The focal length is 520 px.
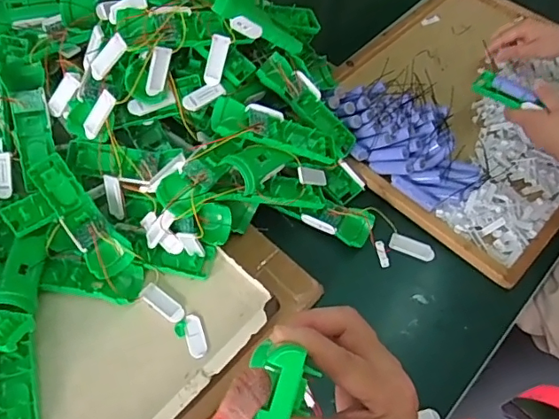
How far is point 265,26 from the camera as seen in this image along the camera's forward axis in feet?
2.010

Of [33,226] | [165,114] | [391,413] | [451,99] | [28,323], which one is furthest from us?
[451,99]

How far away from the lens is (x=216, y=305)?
23.20 inches

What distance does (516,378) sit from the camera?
33.99 inches

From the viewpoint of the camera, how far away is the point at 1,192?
0.622 metres

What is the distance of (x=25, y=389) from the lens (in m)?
0.525

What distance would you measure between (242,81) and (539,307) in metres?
0.494

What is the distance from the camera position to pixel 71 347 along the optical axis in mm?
559

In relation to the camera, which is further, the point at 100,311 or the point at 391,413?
the point at 100,311

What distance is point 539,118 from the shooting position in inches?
24.96

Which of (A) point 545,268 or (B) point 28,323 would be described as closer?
(B) point 28,323

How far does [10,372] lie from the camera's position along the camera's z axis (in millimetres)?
533

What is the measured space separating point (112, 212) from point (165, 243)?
72 mm

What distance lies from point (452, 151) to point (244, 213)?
28.5 centimetres

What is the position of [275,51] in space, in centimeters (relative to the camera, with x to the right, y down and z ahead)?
(-0.4, -19.6, 64.2)

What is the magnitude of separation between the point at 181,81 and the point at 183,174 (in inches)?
4.49

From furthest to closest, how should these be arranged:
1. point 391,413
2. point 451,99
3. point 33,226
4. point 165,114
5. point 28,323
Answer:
point 451,99
point 165,114
point 33,226
point 28,323
point 391,413

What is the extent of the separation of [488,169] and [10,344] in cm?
59.8

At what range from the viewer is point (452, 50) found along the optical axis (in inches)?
31.15

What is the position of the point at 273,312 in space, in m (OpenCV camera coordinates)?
(-0.007, 0.111, 0.561)

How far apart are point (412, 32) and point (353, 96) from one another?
0.614 ft

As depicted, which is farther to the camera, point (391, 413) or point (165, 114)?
point (165, 114)

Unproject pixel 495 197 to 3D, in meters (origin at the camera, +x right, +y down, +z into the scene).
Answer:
(0.275, -0.016, 0.661)
